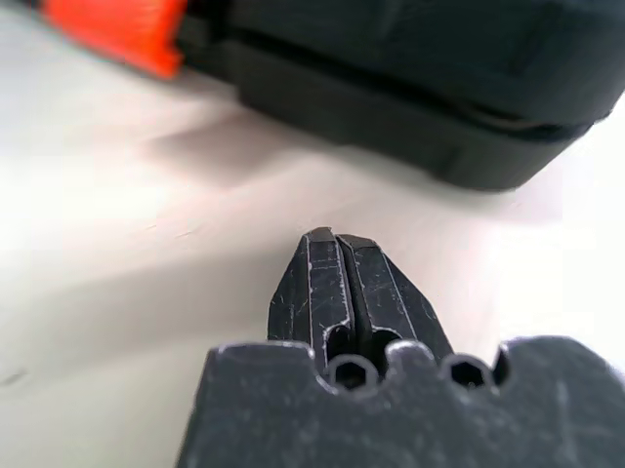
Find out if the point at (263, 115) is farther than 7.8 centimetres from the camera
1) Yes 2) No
1) Yes
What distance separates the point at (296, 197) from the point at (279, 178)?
0.8 centimetres
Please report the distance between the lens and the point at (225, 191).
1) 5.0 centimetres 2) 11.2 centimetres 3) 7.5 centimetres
2) 11.2 centimetres
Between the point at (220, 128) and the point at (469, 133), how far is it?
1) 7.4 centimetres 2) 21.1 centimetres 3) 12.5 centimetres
1) 7.4 centimetres
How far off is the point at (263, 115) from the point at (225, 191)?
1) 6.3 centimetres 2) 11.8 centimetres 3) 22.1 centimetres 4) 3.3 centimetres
4) 3.3 centimetres
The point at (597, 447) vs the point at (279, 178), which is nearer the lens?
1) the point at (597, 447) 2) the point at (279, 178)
1) the point at (597, 447)
